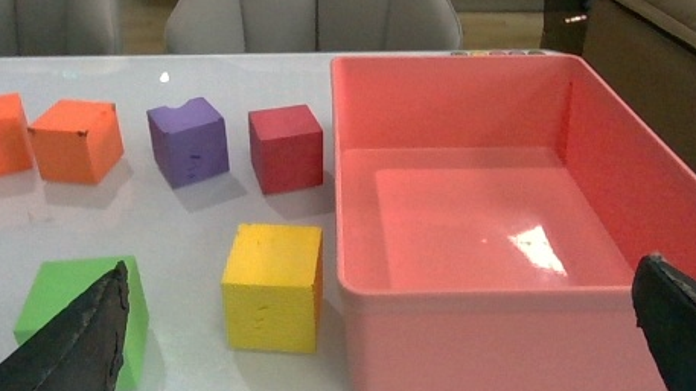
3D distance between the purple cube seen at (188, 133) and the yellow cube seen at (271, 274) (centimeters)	21.7
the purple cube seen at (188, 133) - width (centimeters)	7.1
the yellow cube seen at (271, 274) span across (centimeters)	6.5
